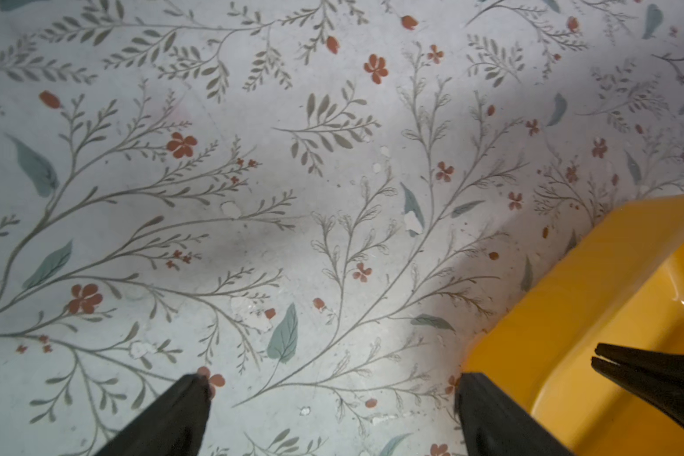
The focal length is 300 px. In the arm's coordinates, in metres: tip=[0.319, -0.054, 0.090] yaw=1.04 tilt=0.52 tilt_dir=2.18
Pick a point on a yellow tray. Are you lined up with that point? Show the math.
Yellow tray: pixel (670, 278)
Where the gripper would land: (312, 306)
Offset right in the picture ≈ 0.327 m
Offset up in the picture ≈ 0.002 m
Picture right, in the arm's axes = (cos(yaw), sin(yaw)) = (cos(1.04), sin(1.04)) = (0.506, 0.862)
Picture up, in the arm's axes = (-sin(yaw), cos(yaw)) = (-0.862, 0.506)
Move = offset right × picture right + offset up × picture up = 0.327 × (0.506, 0.862) + 0.002 × (-0.862, 0.506) = (0.164, 0.283) m
Goal = tip + move = (0.319, -0.054) + (0.164, 0.283) = (0.483, 0.229) m
Length of the move = √(0.164² + 0.283²) = 0.327 m
Lined up (within 0.02 m)? 0.327 ≥ 0.02, so no
